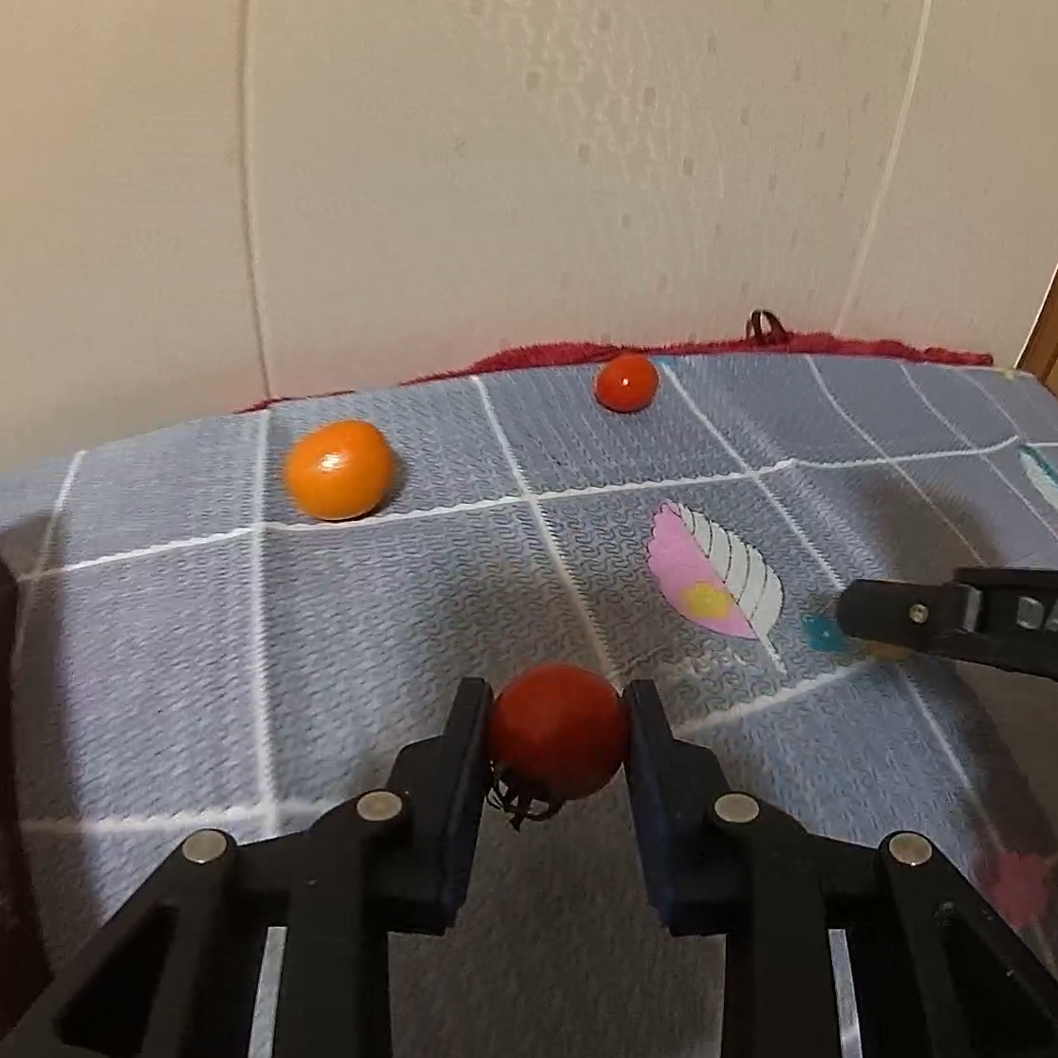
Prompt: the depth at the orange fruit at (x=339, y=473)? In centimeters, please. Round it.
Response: ~19 centimeters

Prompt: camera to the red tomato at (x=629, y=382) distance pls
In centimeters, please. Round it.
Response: ~27 centimeters

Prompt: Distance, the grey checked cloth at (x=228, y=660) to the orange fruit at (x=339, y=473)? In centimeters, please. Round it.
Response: ~7 centimeters

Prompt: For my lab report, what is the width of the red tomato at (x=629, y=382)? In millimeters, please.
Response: ~31 millimeters

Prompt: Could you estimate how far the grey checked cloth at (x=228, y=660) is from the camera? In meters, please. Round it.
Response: ~0.16 meters

